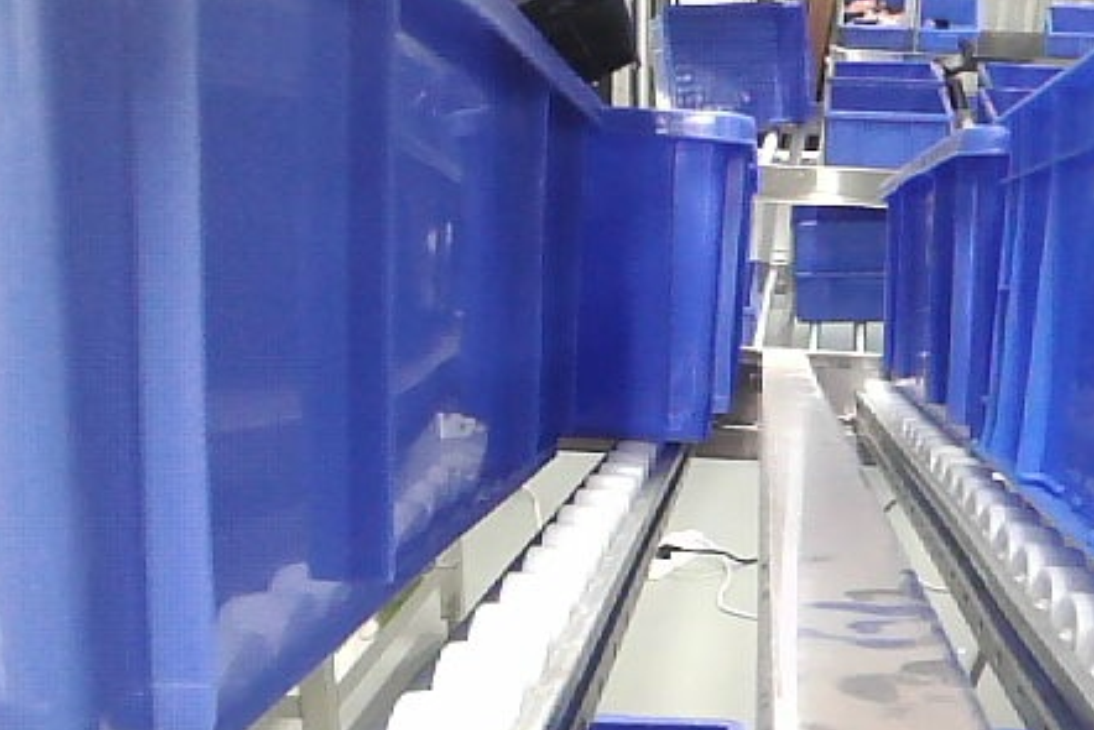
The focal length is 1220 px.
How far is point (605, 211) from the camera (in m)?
0.609
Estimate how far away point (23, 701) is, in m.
0.195
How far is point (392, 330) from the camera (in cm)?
30.8
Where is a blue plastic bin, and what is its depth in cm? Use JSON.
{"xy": [667, 201], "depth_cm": 61.8}
